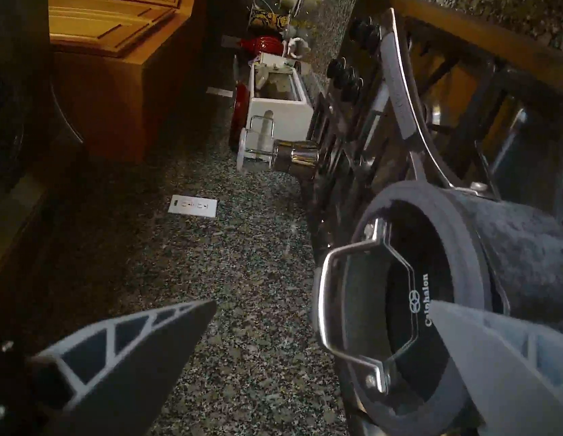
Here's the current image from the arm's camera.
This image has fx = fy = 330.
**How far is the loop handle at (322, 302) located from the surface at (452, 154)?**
Approx. 8.3 inches

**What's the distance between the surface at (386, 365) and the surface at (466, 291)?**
Approx. 3.0 inches

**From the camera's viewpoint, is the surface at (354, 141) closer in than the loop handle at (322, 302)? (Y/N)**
N

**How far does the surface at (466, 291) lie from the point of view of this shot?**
Approx. 5.2 inches

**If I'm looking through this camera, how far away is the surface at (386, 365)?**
Approx. 7.2 inches

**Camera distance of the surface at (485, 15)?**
Approx. 11.8 inches

